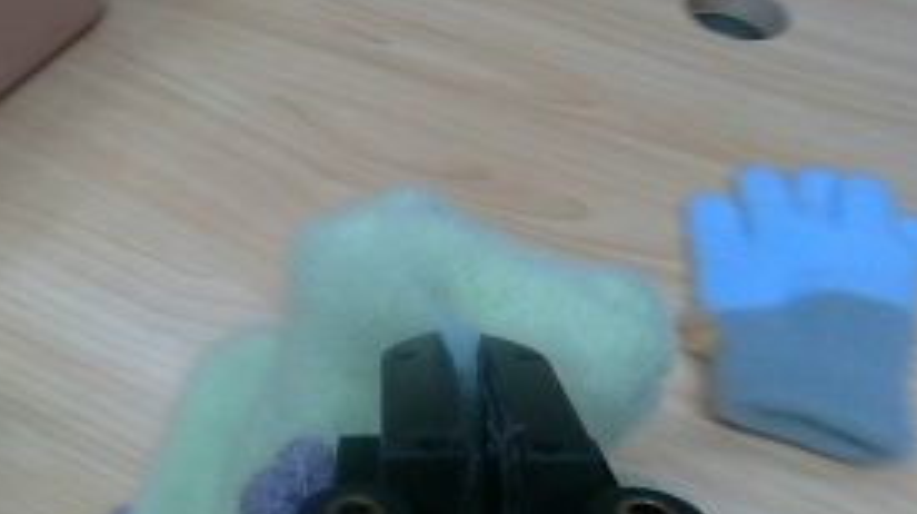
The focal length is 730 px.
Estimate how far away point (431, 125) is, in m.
0.304
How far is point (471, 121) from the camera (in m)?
0.305
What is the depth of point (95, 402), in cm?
22.9
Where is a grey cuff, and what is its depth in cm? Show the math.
Position in the image: (811, 358)
Opposite edges: (711, 378), (905, 378)
Span in pixels = 905 - 711 = 194 px
True span: about 5.9 cm
Distance = focal length * true span / span in pixels = 730 * 5.9 / 194 = 22.2 cm
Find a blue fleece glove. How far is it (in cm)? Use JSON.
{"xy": [811, 255], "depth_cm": 25.4}
